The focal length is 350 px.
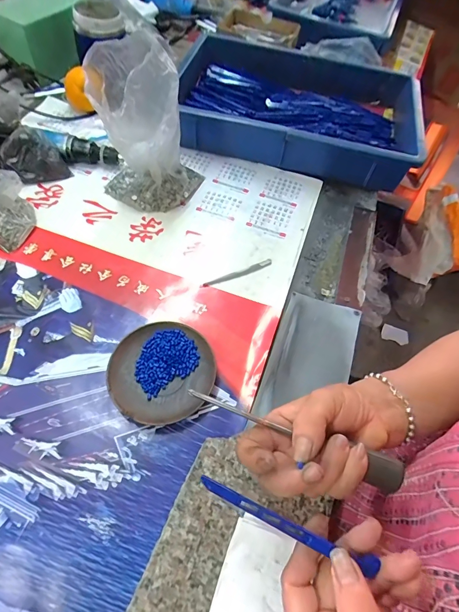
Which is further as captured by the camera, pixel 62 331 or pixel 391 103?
pixel 391 103

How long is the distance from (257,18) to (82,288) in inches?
30.20

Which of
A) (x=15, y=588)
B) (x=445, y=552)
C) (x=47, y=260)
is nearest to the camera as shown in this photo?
(x=445, y=552)

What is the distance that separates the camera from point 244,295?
0.462 meters

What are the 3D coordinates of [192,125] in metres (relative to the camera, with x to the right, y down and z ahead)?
(-0.061, -0.294, 0.565)

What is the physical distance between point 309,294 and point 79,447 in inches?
12.79

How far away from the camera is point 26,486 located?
1.079 ft

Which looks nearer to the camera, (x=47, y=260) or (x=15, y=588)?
(x=15, y=588)

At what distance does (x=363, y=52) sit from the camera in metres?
0.786

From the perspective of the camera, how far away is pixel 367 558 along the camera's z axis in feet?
0.723

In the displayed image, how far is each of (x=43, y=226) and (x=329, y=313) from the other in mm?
416

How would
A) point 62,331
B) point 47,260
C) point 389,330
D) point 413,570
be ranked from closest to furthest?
point 413,570 → point 62,331 → point 47,260 → point 389,330

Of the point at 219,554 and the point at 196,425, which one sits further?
the point at 196,425

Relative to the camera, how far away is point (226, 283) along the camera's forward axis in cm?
46.9

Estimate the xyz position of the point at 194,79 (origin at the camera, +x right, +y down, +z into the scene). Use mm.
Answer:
(-68, -443, 681)

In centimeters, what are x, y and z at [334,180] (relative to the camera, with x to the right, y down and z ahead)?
(18.0, -21.3, 59.4)

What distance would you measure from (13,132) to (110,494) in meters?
0.503

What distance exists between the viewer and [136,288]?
0.455 metres

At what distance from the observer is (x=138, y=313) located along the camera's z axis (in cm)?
43.4

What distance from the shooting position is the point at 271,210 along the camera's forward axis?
0.553 metres

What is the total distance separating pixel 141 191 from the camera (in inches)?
20.46

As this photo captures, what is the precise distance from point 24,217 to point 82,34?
359mm

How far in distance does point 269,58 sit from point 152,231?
509mm
